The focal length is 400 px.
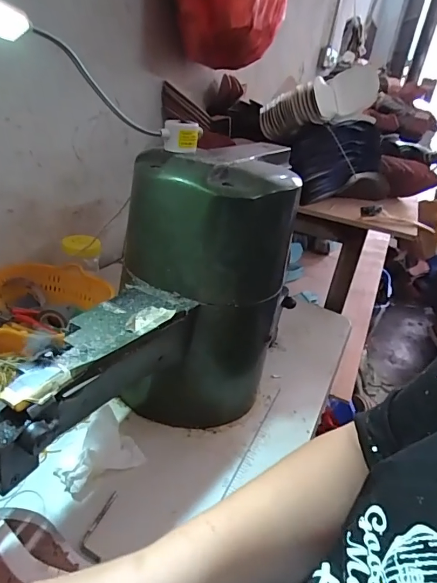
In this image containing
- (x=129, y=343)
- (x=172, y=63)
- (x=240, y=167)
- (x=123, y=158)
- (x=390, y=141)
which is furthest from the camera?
(x=390, y=141)

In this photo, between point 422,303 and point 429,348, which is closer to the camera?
point 429,348

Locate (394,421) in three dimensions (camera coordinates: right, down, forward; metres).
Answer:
(0.131, 0.098, 0.326)

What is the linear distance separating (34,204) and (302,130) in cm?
54.7

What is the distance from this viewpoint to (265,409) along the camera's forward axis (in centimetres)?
59.4

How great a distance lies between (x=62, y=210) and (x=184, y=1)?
436mm

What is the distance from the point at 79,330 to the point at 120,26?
0.783 meters

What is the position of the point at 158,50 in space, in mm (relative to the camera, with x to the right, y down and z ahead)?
(-144, -573, 932)

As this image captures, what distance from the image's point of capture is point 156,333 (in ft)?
1.315

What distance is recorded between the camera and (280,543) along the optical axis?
30.0 cm

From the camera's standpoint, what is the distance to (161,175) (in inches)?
16.62

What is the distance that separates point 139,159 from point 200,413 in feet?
1.134

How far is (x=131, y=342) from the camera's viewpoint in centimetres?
37.2

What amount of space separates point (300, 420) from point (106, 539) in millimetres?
303

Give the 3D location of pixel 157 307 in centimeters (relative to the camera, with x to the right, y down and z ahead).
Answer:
(-6.6, 1.7, 42.8)

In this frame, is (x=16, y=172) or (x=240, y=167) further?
(x=16, y=172)

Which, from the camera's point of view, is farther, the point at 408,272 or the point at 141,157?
the point at 408,272

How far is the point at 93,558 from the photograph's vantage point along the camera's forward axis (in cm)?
37.0

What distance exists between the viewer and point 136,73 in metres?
0.829

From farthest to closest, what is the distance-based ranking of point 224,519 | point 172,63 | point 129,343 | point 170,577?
point 172,63
point 129,343
point 224,519
point 170,577

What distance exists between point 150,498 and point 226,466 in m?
0.102

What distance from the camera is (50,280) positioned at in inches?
26.67

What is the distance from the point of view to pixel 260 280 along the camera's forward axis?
0.465 meters
